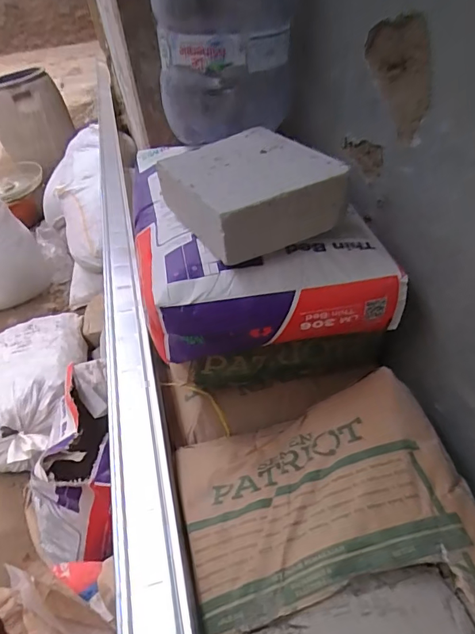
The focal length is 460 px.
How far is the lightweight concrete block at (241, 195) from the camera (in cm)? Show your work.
Edges: (179, 221), (344, 164)
True size ≈ 25.0 cm
Size in pixels = √((344 − 179)² + (221 − 164)²) = 175 px
Depth = focal length × true size ÷ size in pixels = 460 × 25.0 ÷ 175 = 65.7 cm
